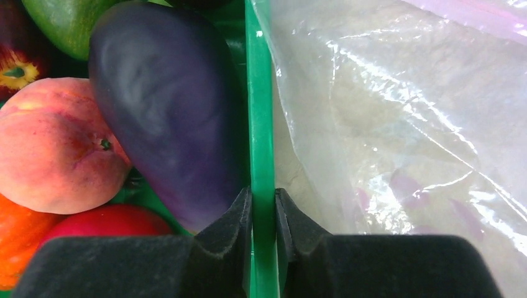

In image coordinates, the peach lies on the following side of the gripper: left.
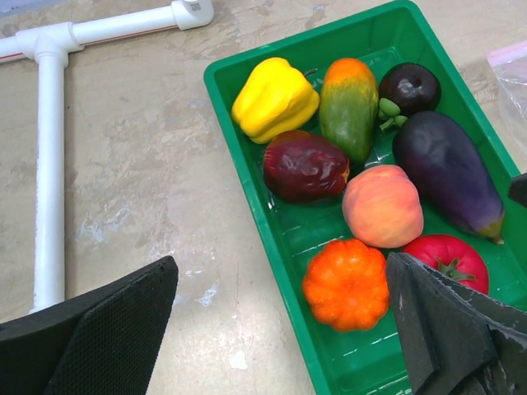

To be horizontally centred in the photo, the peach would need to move left.
